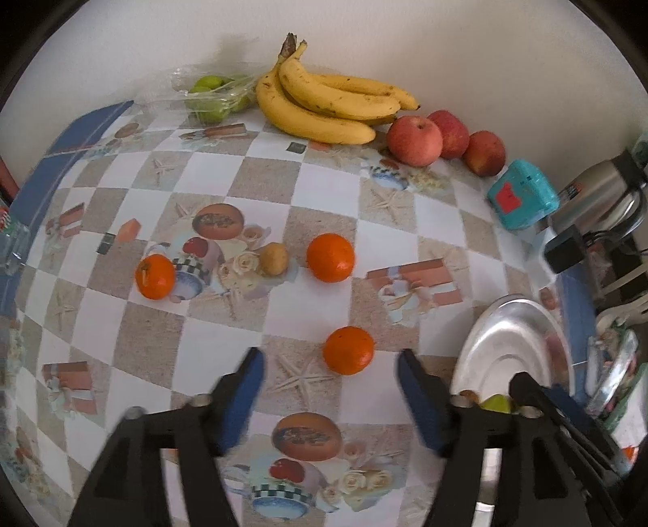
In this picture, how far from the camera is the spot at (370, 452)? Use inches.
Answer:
approx. 6 inches
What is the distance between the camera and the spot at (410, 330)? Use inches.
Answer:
approx. 8 inches
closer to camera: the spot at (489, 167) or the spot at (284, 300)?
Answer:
the spot at (284, 300)
